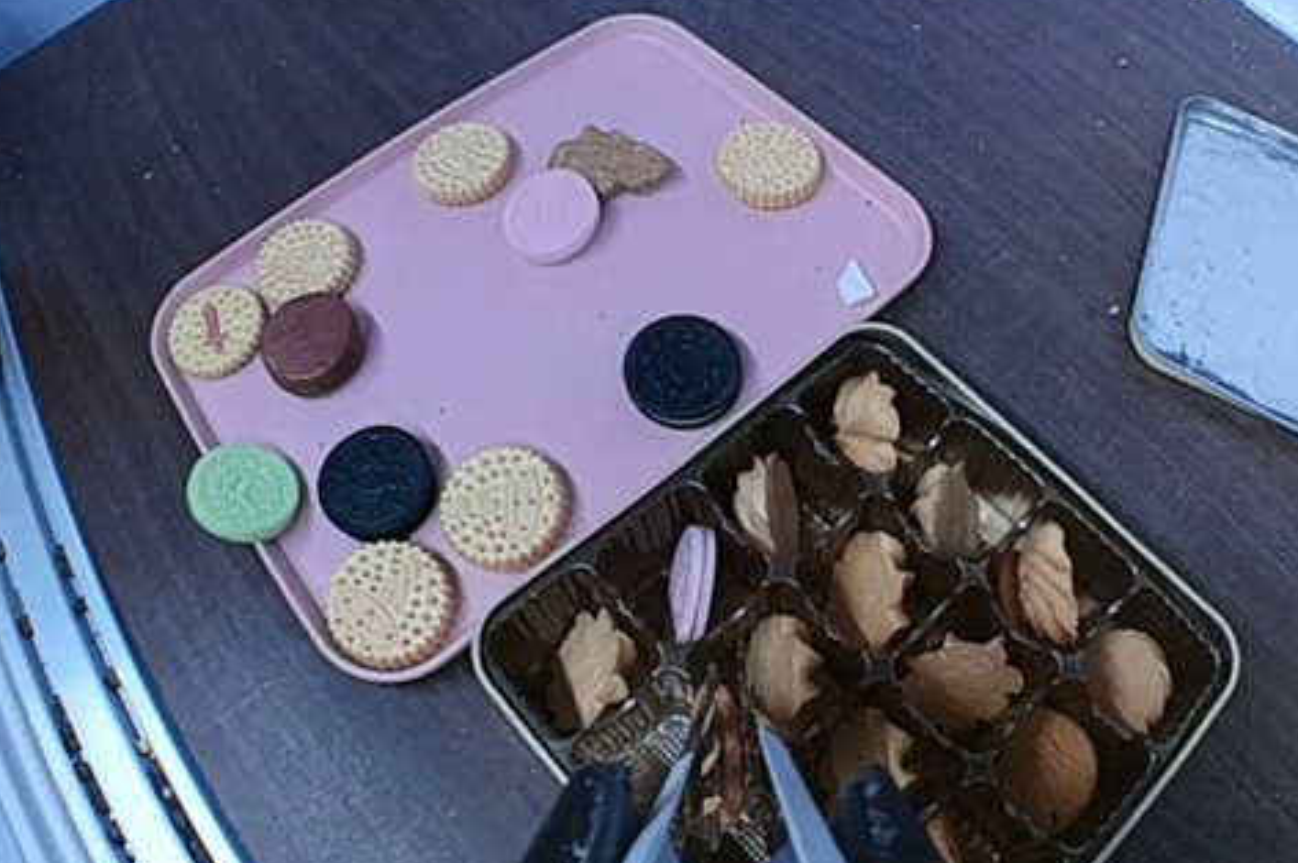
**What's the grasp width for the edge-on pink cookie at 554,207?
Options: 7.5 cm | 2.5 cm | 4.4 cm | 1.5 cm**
4.4 cm

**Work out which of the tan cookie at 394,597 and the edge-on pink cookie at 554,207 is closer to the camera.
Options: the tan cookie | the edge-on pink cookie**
the tan cookie

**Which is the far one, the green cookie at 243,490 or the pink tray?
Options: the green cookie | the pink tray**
the pink tray

